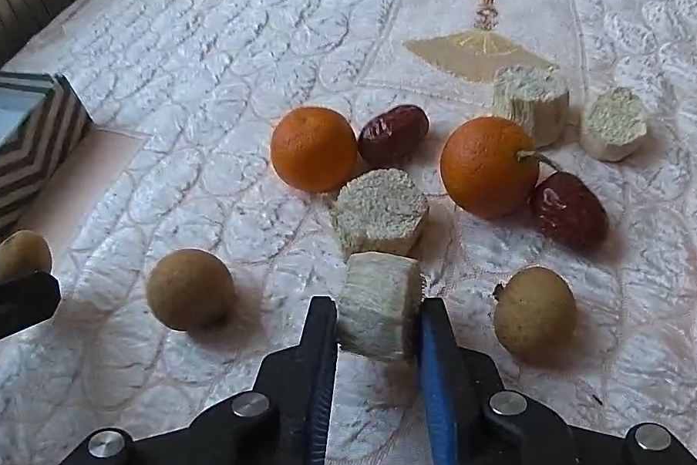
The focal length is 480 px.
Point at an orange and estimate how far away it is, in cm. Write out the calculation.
Pixel: (485, 176)
Endpoints: (470, 119), (508, 212)
Size in the image = √((508 - 470)² + (212 - 119)²) = 100 px
Physical size ≈ 3.2 cm
Distance from the camera = focal length · physical size / size in the image = 480 · 3.2 / 100 = 15.4 cm
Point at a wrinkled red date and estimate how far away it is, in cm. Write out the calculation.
Pixel: (395, 134)
Endpoints: (359, 154), (428, 120)
Size in the image = √((428 - 359)² + (154 - 120)²) = 77 px
Physical size ≈ 2.9 cm
Distance from the camera = focal length · physical size / size in the image = 480 · 2.9 / 77 = 18.1 cm
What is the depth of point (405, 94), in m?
0.207
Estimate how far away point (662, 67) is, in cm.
19.5
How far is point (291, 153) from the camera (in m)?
0.167
